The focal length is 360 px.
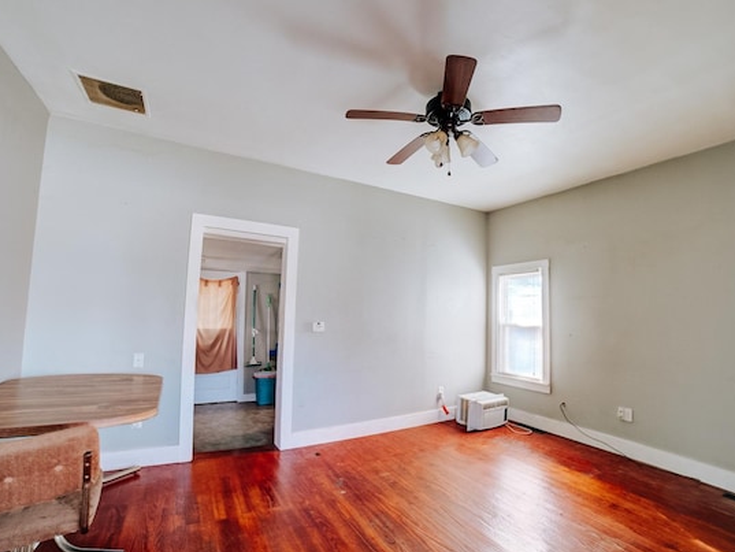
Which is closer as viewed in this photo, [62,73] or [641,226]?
[62,73]

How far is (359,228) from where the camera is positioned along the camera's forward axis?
3999 mm

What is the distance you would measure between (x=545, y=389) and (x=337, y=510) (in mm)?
2810

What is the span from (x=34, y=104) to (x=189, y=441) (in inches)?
108

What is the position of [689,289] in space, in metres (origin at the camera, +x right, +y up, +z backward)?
(2.76, -0.12, -3.03)

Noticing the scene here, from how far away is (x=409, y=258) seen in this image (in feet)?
14.2

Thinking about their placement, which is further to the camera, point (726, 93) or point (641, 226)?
point (641, 226)

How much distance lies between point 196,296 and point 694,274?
14.0 feet

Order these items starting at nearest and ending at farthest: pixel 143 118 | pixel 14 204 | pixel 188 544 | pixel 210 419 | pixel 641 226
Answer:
pixel 188 544 < pixel 14 204 < pixel 143 118 < pixel 641 226 < pixel 210 419

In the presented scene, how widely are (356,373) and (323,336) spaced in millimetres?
567

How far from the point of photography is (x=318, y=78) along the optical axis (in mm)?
2274

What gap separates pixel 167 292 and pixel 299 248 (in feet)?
4.01

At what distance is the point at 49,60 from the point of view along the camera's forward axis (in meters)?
2.21

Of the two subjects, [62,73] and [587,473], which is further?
[587,473]

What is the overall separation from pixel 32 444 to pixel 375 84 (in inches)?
95.5

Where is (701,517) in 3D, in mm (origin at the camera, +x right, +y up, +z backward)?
(2222, -1606, -2326)

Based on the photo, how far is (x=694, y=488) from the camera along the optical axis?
2716 mm

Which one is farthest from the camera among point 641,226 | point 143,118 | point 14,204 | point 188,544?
point 641,226

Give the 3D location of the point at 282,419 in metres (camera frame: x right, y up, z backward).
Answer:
(-0.80, -1.37, -3.39)

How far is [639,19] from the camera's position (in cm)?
176

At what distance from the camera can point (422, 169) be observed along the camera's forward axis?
3599 mm

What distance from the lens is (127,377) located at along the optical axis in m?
2.49

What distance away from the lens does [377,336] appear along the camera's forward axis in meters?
4.02
